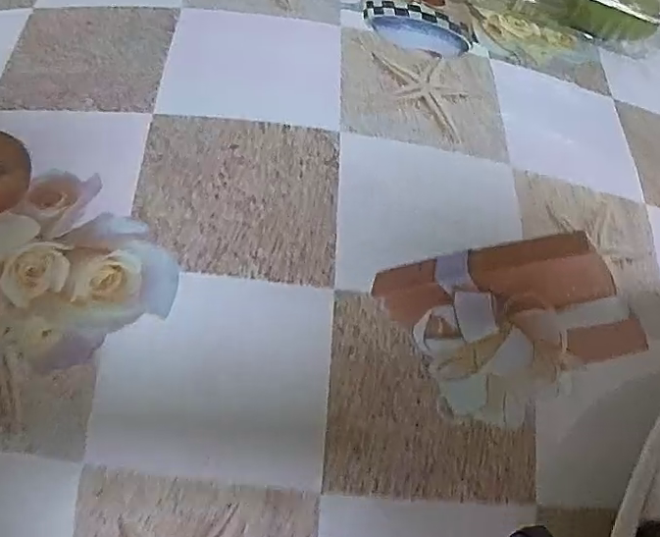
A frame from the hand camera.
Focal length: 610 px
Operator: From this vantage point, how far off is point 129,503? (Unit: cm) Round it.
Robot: 14
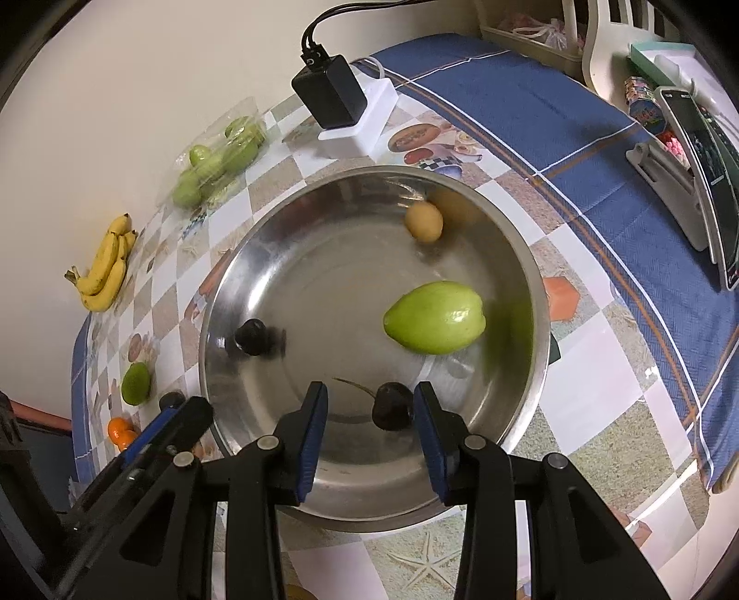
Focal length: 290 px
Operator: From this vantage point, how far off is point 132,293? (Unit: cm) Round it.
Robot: 34
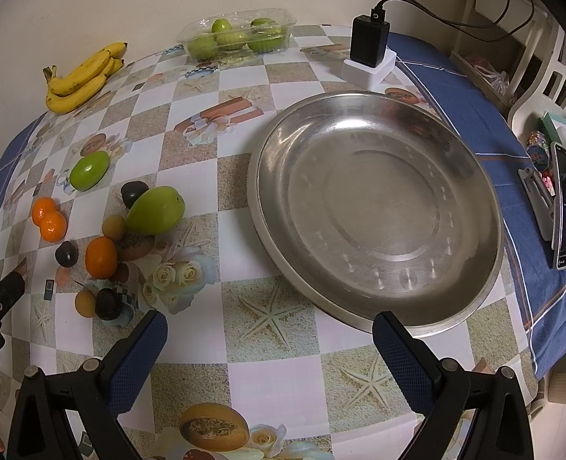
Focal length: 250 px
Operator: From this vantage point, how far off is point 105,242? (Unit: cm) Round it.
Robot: 16
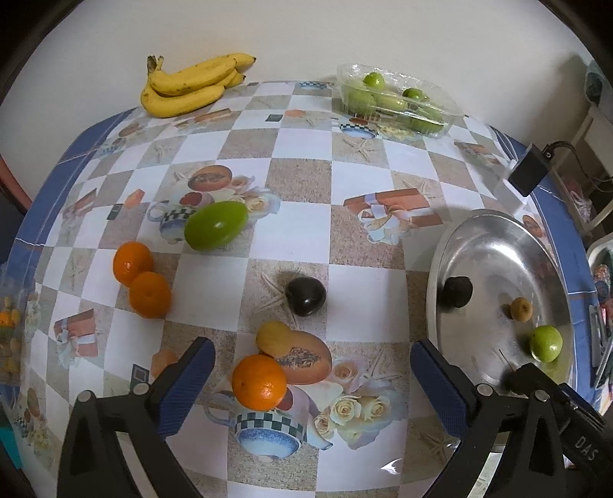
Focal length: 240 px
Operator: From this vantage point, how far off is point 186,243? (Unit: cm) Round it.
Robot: 19
